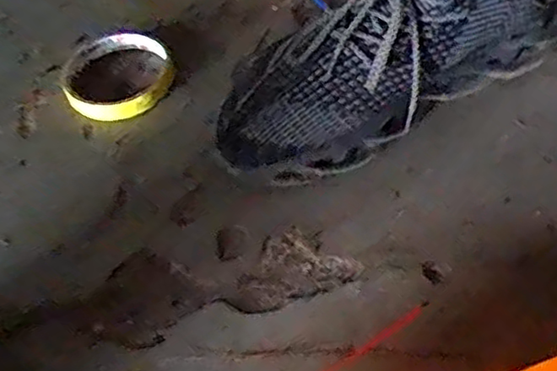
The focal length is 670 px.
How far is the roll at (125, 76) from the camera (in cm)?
51.9
